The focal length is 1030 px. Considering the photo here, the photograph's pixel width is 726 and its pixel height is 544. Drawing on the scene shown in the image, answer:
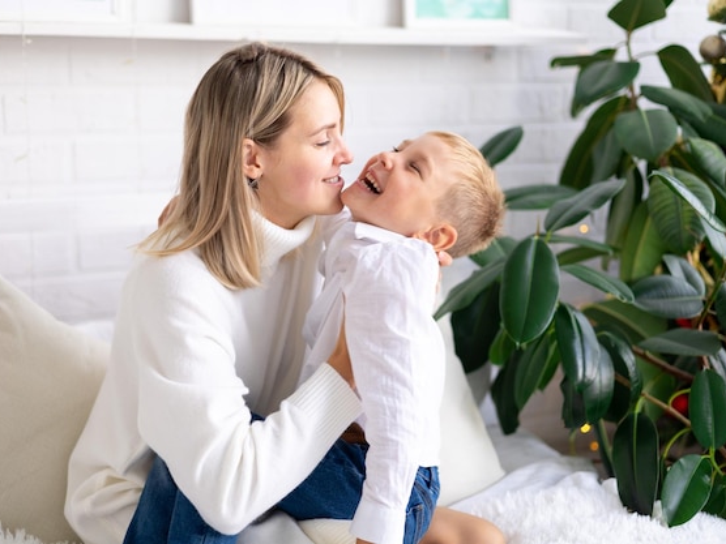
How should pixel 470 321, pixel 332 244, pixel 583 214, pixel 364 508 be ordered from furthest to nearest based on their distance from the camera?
pixel 470 321
pixel 583 214
pixel 332 244
pixel 364 508

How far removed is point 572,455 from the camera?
230cm

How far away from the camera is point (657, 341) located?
6.13 ft

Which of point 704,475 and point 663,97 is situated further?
point 663,97

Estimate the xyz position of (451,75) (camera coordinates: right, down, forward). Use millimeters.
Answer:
(206, -461, 2415)

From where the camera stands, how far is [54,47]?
78.3 inches

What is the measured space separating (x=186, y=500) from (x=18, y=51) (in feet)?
3.27

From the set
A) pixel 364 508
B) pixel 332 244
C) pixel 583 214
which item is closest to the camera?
pixel 364 508

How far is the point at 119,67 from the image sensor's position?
6.76 ft

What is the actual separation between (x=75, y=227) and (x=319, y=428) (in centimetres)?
89

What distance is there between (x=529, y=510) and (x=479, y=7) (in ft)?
3.86

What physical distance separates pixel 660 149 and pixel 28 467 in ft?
4.31

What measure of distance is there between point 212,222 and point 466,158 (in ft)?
1.30

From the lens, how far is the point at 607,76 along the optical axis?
2150 millimetres

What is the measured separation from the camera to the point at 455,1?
2.33m

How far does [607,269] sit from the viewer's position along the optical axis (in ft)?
8.52

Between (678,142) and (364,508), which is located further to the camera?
(678,142)

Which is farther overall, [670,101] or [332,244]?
[670,101]

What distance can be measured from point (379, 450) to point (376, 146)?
3.75ft

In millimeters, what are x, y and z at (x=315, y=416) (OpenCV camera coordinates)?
(-64, 194, 1386)

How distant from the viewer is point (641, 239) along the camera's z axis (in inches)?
87.5

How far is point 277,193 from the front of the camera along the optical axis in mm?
1502

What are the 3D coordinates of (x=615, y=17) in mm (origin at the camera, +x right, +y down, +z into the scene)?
(538, -543, 2200)
